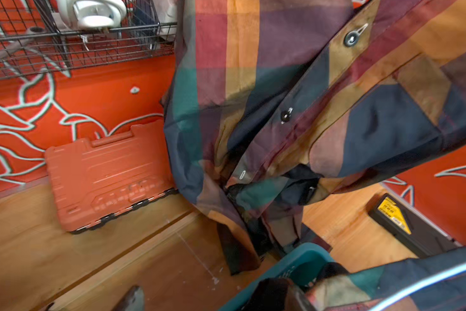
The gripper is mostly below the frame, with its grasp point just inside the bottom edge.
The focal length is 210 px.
> Give the depth of the orange case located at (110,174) relative to the camera.
approximately 43.5 centimetres
> Is it a move to the right to line the TCP up with the orange case? True or false?
false
